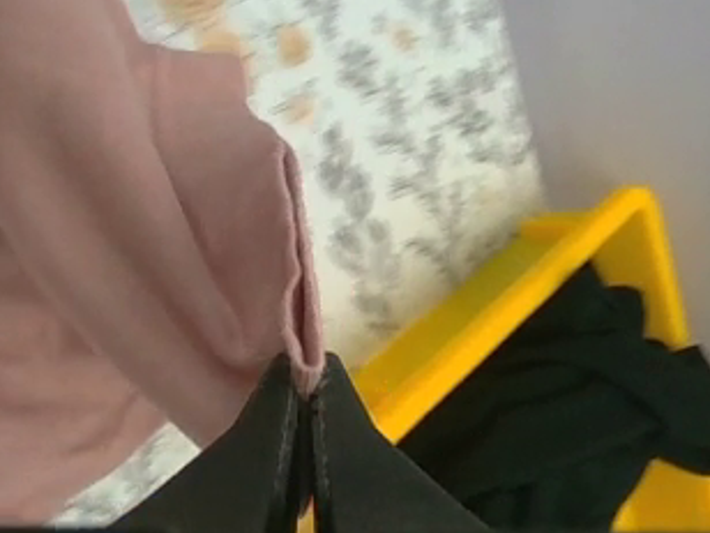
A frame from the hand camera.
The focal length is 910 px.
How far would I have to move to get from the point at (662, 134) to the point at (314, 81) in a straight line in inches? 7.8 inches.
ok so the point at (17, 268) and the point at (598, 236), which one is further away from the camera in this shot The point at (598, 236).
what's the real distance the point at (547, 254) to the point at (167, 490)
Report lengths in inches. 14.2 inches.
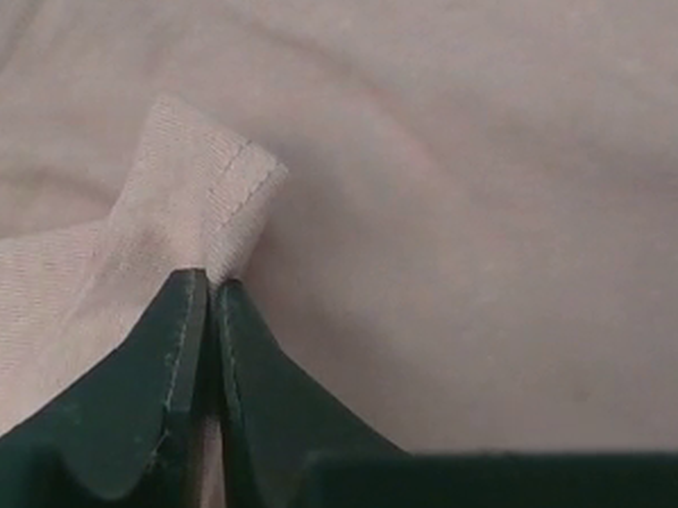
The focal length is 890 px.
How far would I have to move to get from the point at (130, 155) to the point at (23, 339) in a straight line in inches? 1.7 inches.
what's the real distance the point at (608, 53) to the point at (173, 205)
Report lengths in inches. 3.4 inches.
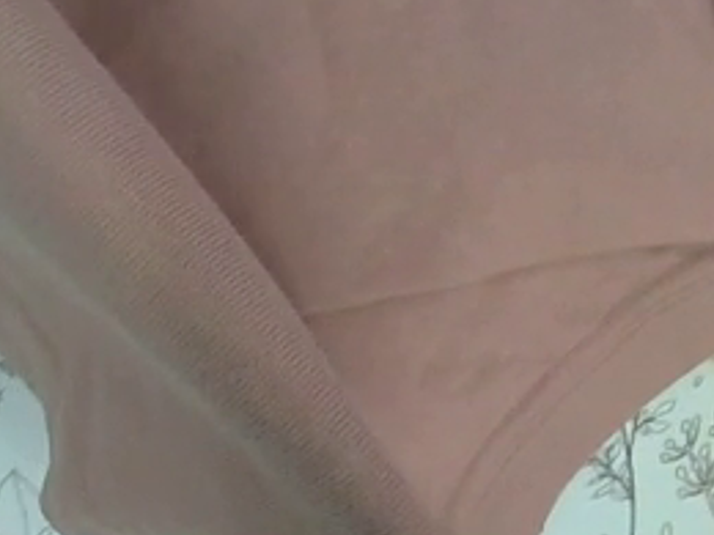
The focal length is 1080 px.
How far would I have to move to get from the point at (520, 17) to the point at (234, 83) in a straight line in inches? 2.6 inches.
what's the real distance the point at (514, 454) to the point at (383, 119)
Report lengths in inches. 3.7 inches.
